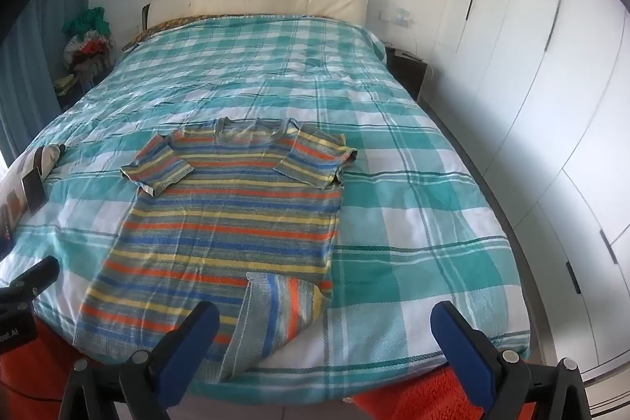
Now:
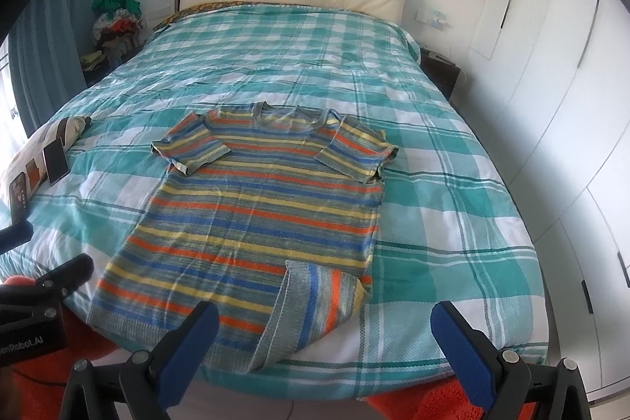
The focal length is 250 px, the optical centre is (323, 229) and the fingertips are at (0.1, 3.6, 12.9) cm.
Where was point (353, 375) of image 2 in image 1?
[322, 378]
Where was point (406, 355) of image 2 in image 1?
[372, 356]
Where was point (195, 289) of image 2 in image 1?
[166, 306]
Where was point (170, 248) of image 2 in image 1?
[142, 269]
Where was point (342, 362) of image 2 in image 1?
[309, 367]
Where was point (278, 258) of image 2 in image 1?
[240, 270]
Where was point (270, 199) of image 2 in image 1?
[231, 214]
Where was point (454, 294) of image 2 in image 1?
[419, 291]
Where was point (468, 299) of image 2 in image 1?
[434, 295]
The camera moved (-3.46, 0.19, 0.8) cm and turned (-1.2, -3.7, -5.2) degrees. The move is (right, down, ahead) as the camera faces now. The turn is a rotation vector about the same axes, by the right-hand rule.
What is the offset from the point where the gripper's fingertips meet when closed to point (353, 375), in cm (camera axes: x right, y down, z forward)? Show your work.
Same point in image 1: (322, 378)
Lens distortion: too large to triangulate
Depth ~ 24.1 cm
Right of the camera ~ 3.4 cm
Down from the camera ~ 16.0 cm
Offset = (right, down, depth) - fingertips = (3.4, 16.0, 24.1) - (0.1, 3.6, 12.9) = (3.3, 12.4, 11.2) cm
Is that point where the fingertips would close? no
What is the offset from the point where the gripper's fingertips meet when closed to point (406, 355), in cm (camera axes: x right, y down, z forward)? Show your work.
Same point in image 1: (372, 356)
Lens distortion: too large to triangulate
Depth ~ 24.8 cm
Right of the camera ~ 9.5 cm
Down from the camera ~ 14.4 cm
Offset = (right, down, depth) - fingertips = (9.5, 14.4, 24.8) - (0.1, 3.6, 12.9) = (9.4, 10.8, 11.9) cm
Is that point where the fingertips would close? no
